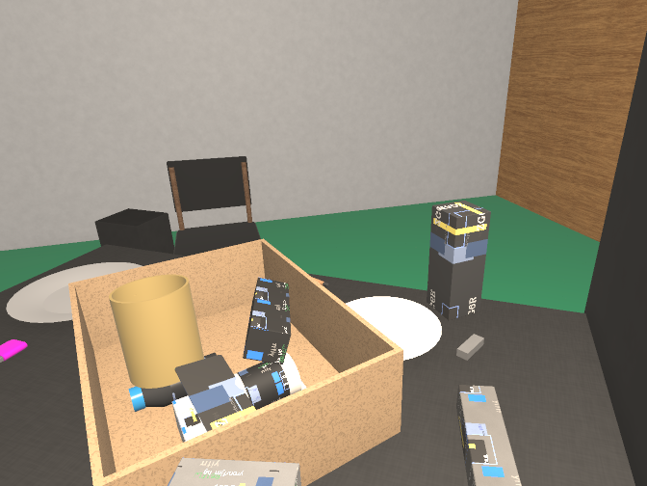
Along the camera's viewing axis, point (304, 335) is 71 centimeters out.
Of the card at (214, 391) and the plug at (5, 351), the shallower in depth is the card.
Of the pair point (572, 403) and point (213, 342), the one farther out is point (213, 342).
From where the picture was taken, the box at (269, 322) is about 51 centimeters away.
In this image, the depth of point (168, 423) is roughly 56 centimeters.
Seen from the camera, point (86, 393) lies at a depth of 44 centimeters.
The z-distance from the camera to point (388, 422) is 50 centimeters.
